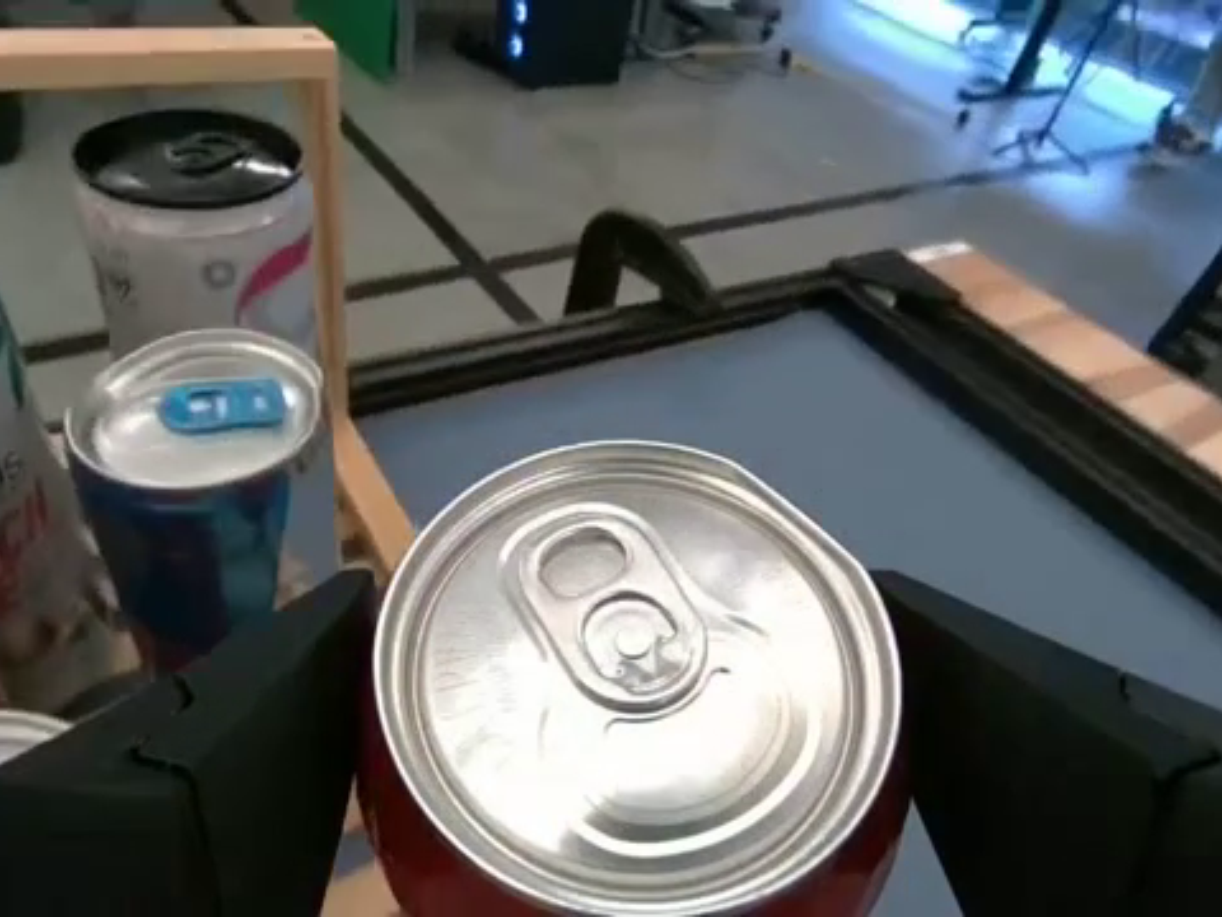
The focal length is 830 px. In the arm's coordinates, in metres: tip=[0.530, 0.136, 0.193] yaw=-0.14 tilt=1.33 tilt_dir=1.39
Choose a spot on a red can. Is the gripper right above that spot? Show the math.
Red can: pixel (637, 668)
Where the gripper would land: (620, 611)
Error right in the image ≈ -0.003 m
Error up in the image ≈ -0.022 m
Image right, in the arm's axes = (cos(yaw), sin(yaw)) = (cos(-0.14), sin(-0.14)) = (0.990, -0.140)
Image up, in the arm's axes = (-sin(yaw), cos(yaw)) = (0.140, 0.990)
Move = error right × image right + error up × image up = -0.003 × (0.990, -0.140) + (-0.022) × (0.140, 0.990) = (-0.006, -0.021) m
Target = tip + move = (0.530, 0.136) + (-0.006, -0.021) = (0.524, 0.115) m
Length of the move = √((-0.006)² + (-0.021)²) = 0.022 m
Lined up (within 0.02 m)? 0.022 ≥ 0.02, so no
